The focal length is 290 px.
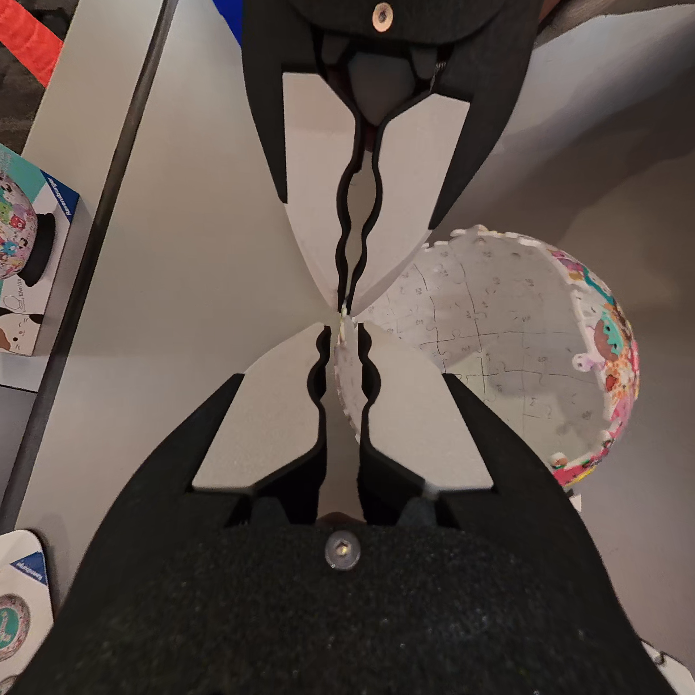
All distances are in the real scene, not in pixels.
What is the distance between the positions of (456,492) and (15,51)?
210.9 centimetres

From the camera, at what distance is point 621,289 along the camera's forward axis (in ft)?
0.664

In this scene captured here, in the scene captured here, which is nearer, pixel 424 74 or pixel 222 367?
pixel 424 74

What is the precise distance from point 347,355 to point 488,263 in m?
0.078

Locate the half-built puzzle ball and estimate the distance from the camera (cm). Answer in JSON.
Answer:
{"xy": [508, 338], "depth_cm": 13.7}

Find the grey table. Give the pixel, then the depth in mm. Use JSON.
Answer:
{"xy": [188, 376], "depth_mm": 262}

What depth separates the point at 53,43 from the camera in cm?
119.5

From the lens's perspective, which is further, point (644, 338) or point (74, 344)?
point (74, 344)

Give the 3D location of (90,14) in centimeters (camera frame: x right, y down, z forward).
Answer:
(-35.7, -46.3, 40.5)

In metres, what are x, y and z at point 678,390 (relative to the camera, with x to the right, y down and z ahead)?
(0.210, 0.027, 0.185)

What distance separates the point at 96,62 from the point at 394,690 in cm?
63.4

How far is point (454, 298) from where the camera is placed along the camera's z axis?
0.535 ft

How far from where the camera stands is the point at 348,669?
38 millimetres

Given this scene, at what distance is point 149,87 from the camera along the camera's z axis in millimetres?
349

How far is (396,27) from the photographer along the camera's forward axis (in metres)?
0.085

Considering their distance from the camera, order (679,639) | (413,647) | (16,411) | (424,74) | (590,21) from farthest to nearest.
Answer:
(16,411) → (590,21) → (679,639) → (424,74) → (413,647)

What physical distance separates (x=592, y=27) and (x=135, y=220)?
0.457 meters

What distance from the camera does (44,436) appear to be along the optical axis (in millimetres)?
282

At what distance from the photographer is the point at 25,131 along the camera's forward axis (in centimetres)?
150.7
